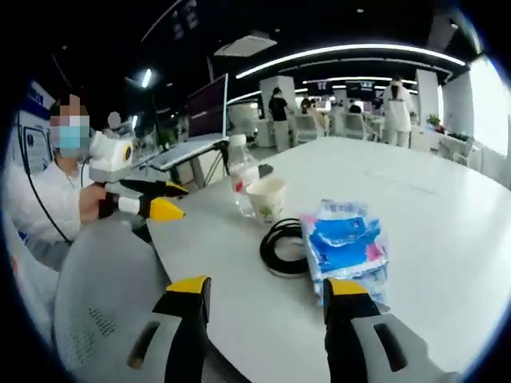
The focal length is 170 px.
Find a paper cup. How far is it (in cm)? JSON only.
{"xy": [265, 205], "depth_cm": 30.2}
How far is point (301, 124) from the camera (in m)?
2.64
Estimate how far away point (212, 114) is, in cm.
55.2
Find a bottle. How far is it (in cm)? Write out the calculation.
Position in the image: (243, 169)
Endpoints: (231, 175), (258, 175)
Size in pixels = 258 − 231 = 27 px
Real size ≈ 5.5 cm
Distance from the camera = focal length × real size ÷ size in pixels = 170 × 5.5 ÷ 27 = 34.6 cm
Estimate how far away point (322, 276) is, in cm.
16.6
